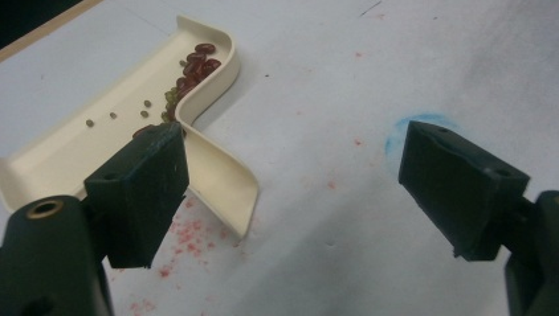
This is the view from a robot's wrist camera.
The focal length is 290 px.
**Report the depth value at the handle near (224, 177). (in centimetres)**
16.4

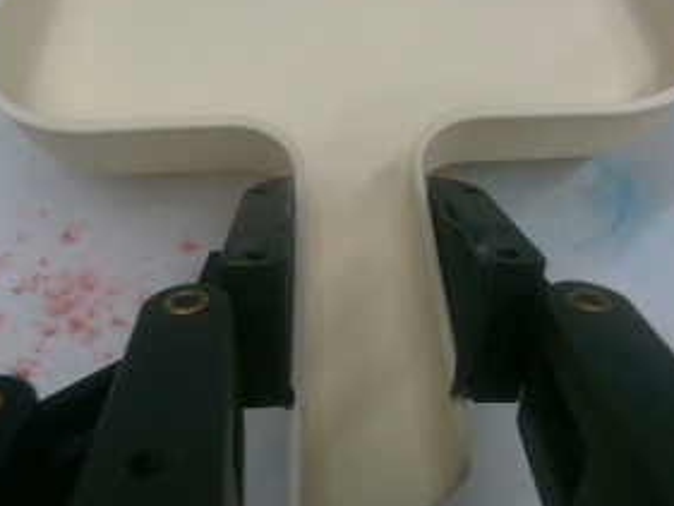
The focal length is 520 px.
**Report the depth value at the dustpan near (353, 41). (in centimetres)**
14.6

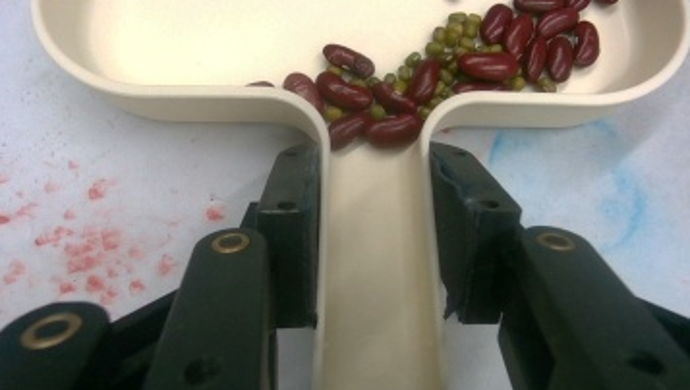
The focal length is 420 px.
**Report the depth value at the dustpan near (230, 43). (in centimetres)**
12.3

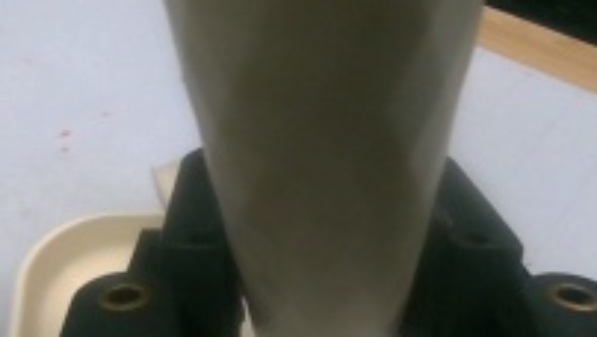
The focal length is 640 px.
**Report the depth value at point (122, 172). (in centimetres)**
28.8

